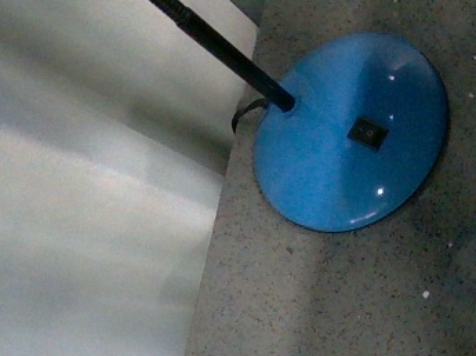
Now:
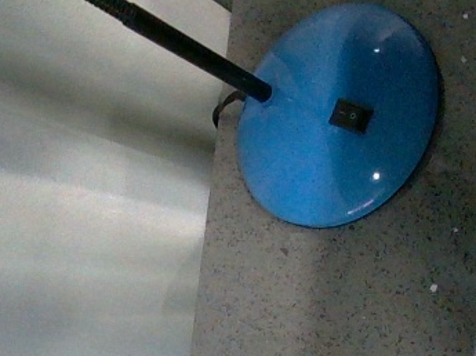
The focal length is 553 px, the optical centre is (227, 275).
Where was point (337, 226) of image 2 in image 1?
[341, 232]
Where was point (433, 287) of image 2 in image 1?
[426, 294]
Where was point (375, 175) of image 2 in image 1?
[381, 190]
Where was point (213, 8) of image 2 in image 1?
[242, 20]
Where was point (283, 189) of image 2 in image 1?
[295, 193]
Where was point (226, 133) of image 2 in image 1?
[244, 136]
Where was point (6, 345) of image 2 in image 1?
[22, 310]
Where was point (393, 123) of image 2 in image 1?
[404, 144]
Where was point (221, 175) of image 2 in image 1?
[235, 175]
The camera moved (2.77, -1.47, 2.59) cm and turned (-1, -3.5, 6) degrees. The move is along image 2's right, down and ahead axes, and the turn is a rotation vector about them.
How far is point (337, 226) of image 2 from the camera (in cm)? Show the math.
In image 1: (341, 232)
Lens distortion: small
Without the rotation = (341, 232) rotated by (1, 3.5, -6) degrees = (371, 208)
Parallax in x = 371 − 337 = 34 px
Pixels from centre = 371 − 227 = 144 px
Depth = (focal length × move right − pixels from centre × move ahead) ÷ parallax = (553 × 2.77 − 144 × 2.59) ÷ 34 = (1531.81 − 372.96) ÷ 34 = 1158.85 ÷ 34 = 34.1 cm
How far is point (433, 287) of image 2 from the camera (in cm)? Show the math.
In image 1: (426, 294)
Lens distortion: small
Without the rotation = (426, 294) rotated by (1, 3.5, -6) degrees = (465, 261)
Parallax in x = 465 − 433 = 32 px
Pixels from centre = 465 − 227 = 238 px
Depth = (focal length × move right − pixels from centre × move ahead) ÷ parallax = (553 × 2.77 − 238 × 2.59) ÷ 32 = (1531.81 − 616.42) ÷ 32 = 915.39 ÷ 32 = 28.6 cm
